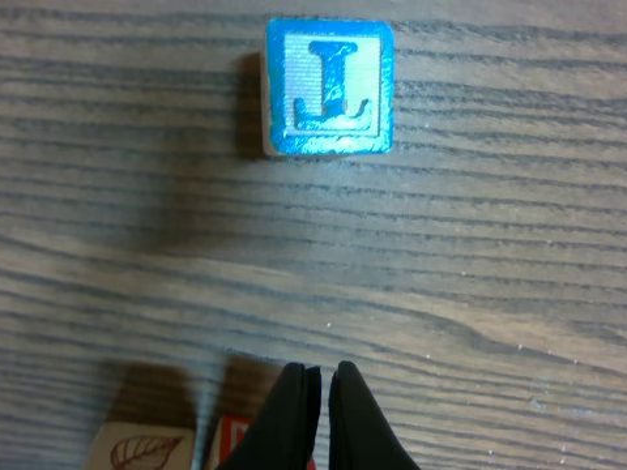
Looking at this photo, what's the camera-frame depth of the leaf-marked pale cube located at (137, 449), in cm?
12.2 centimetres
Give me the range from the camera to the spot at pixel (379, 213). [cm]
13.5 centimetres
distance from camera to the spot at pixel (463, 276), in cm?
14.4 centimetres
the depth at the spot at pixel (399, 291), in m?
0.141 metres
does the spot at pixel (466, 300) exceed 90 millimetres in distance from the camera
yep
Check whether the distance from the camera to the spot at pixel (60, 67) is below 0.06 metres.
nope
